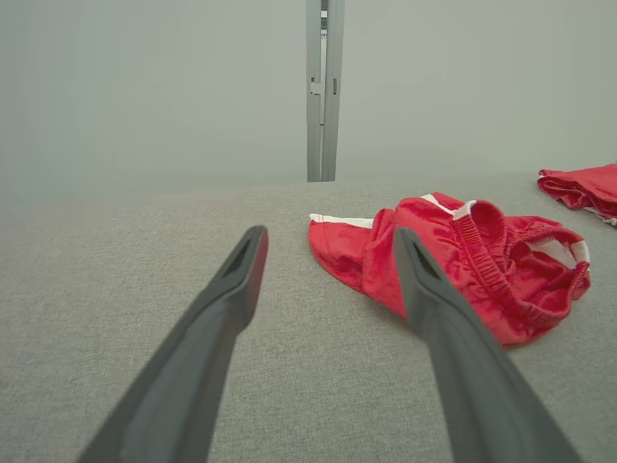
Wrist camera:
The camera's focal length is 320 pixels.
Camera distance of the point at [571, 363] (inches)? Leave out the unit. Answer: 9.1
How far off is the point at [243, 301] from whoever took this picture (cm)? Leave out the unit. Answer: 8.3
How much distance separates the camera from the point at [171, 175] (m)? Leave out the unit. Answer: 0.789
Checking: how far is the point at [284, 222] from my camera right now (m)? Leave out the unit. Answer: 0.393
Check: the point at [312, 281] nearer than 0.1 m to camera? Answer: no
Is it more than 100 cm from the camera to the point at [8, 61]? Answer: no
